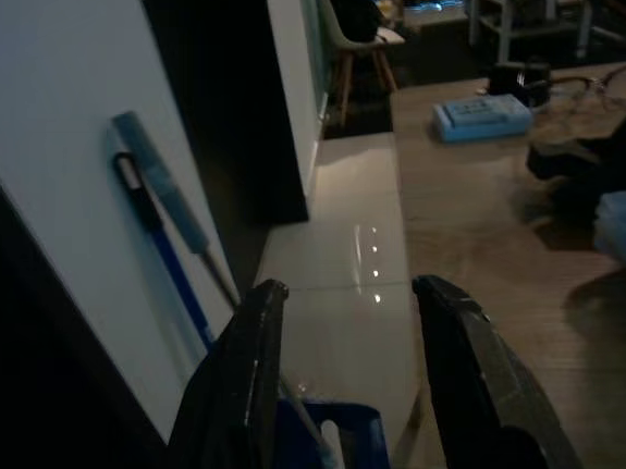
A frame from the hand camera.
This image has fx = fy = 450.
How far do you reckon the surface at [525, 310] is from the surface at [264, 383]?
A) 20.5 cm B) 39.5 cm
A
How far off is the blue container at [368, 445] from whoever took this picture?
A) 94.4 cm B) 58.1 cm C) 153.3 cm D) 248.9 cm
A
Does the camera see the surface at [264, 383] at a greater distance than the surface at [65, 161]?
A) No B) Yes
A
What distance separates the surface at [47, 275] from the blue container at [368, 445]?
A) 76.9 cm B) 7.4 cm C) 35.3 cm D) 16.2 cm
A
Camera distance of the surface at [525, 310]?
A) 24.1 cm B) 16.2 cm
A
